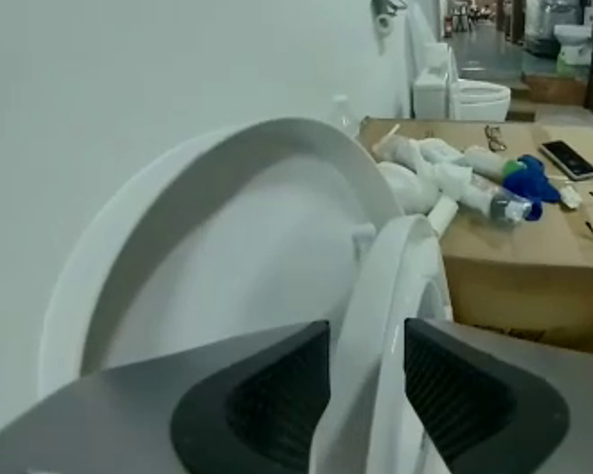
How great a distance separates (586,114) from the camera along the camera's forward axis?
131.2cm

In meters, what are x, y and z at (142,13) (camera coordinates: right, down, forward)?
(-0.201, -0.249, 0.249)

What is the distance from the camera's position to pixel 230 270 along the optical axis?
0.154 metres

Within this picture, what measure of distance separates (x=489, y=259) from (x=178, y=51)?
21.72 inches

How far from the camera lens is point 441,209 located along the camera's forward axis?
43.8cm

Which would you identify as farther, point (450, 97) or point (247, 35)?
point (450, 97)

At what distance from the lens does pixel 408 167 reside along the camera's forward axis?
547mm

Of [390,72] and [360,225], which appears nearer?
[360,225]

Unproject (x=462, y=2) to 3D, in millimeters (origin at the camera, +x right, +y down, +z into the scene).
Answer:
(2834, -4306, 3158)

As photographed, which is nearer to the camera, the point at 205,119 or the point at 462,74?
the point at 205,119

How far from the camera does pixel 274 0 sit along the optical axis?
0.405 m

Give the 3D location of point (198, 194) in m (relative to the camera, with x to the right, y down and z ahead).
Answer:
(-0.045, -0.018, 0.124)

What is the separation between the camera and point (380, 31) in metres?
0.852

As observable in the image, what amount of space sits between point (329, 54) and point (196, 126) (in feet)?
1.483

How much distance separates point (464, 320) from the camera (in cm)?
48.2

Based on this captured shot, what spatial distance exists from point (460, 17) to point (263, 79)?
18.354 ft

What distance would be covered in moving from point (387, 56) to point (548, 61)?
8.359 ft

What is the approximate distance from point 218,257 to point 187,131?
0.275 meters

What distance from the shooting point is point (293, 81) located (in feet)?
1.675

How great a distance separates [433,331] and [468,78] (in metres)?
2.899

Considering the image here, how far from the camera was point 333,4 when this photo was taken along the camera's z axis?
1.846 feet

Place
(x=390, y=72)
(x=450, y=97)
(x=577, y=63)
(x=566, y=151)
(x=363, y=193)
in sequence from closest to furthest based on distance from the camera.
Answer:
(x=363, y=193) → (x=566, y=151) → (x=450, y=97) → (x=390, y=72) → (x=577, y=63)

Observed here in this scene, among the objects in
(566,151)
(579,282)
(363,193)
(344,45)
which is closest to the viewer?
(363,193)
